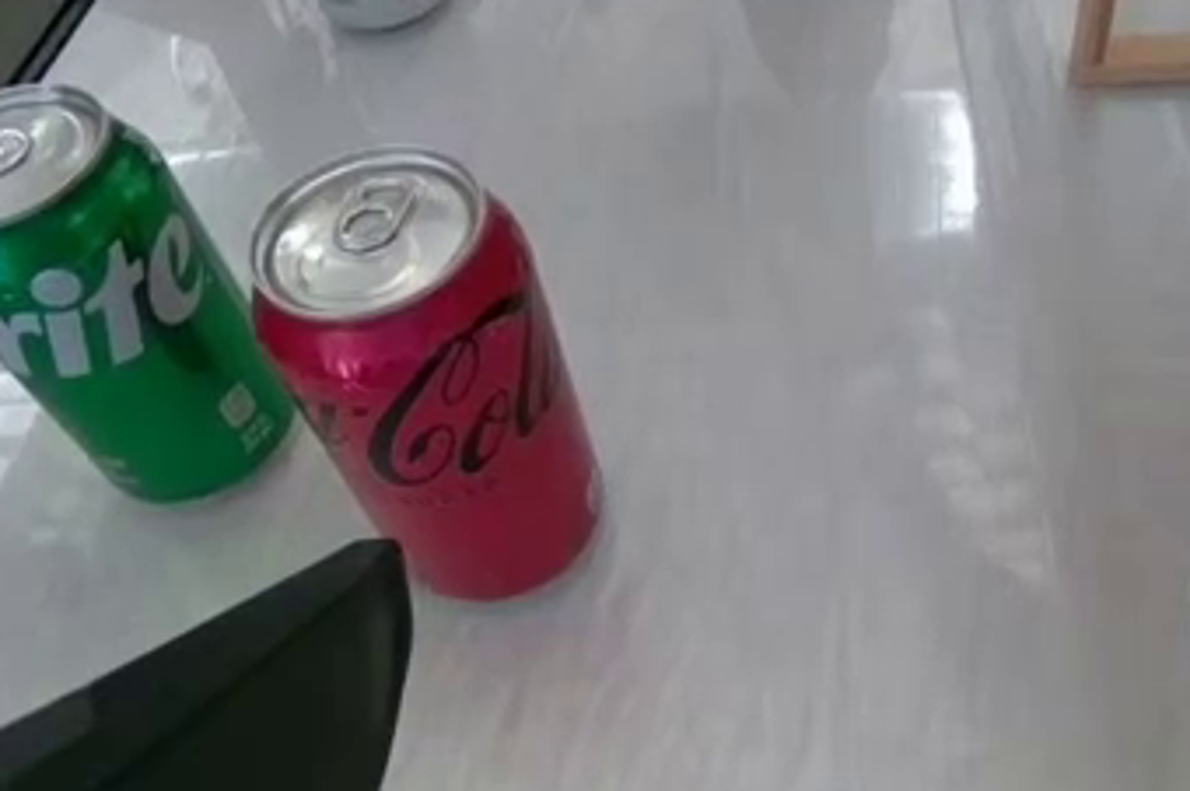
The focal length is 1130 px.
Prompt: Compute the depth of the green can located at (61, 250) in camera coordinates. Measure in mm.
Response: Looks like 280 mm.

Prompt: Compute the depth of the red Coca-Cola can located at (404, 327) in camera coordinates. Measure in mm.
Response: Looks like 242 mm.

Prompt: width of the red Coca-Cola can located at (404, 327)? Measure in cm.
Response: Looks like 6.2 cm.

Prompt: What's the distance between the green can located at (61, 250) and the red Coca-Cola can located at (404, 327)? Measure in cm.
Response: ~10.5 cm

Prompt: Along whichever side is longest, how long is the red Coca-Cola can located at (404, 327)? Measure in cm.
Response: My estimate is 12.8 cm.

